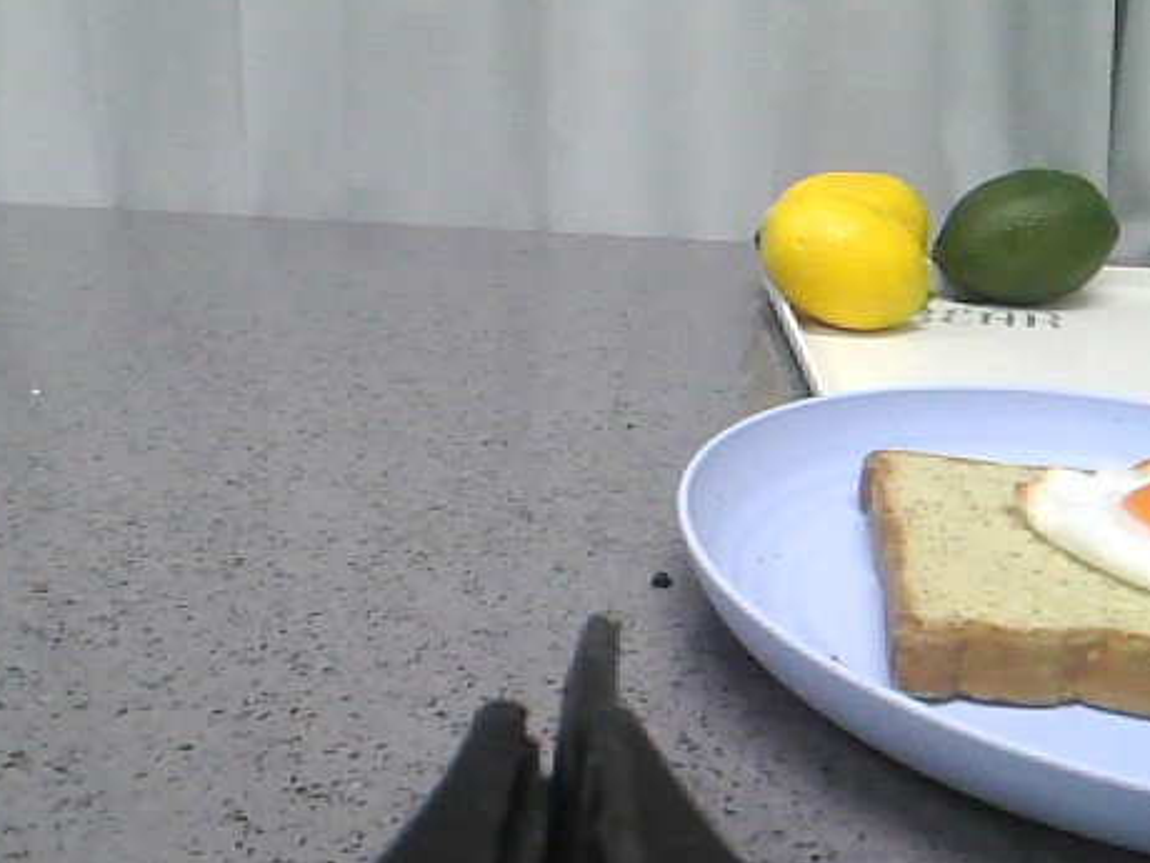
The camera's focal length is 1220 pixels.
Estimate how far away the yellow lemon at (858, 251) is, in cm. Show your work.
True size ≈ 7.2 cm
Endpoints: (761, 251), (923, 251)
Apparent size = 923 - 761 = 162 px
Distance = focal length · true size / apparent size = 1220 · 7.2 / 162 = 54.2 cm
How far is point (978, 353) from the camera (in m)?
0.546
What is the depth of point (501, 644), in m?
0.305
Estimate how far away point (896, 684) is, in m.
0.282
